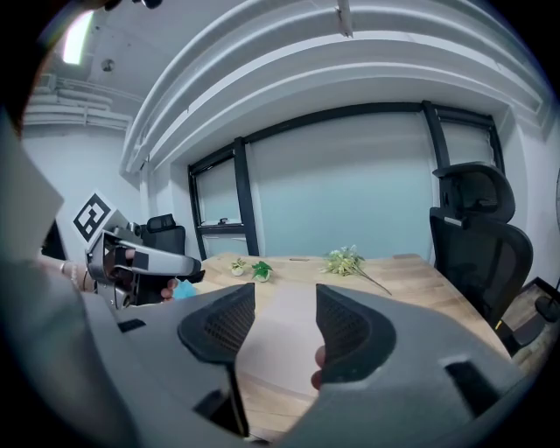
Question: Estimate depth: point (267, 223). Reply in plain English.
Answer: The camera sees point (267, 223) at a depth of 125.4 centimeters.

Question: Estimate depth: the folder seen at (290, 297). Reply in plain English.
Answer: The camera sees the folder seen at (290, 297) at a depth of 36.8 centimeters.

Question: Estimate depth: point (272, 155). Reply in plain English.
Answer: The camera sees point (272, 155) at a depth of 112.2 centimeters.

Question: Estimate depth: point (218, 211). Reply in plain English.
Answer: The camera sees point (218, 211) at a depth of 149.5 centimeters.

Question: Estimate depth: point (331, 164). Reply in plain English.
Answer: The camera sees point (331, 164) at a depth of 94.5 centimeters.

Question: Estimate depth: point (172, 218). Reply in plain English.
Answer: The camera sees point (172, 218) at a depth of 121.3 centimeters.

